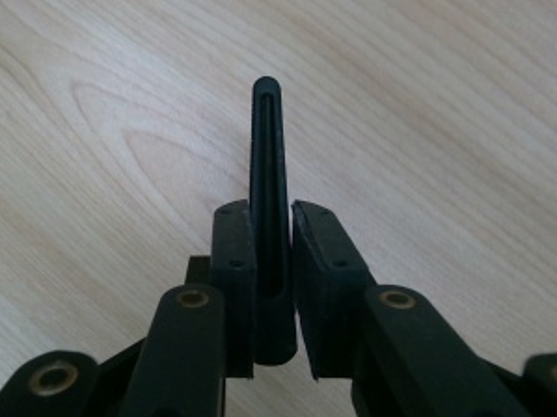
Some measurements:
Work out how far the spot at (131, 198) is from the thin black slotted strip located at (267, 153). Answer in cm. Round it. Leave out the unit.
6
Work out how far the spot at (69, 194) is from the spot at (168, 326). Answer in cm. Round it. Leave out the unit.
10
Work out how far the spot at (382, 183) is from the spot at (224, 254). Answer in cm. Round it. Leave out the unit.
9
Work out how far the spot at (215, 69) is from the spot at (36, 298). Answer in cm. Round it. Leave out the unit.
11
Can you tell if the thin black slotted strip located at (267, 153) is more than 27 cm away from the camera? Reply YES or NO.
NO
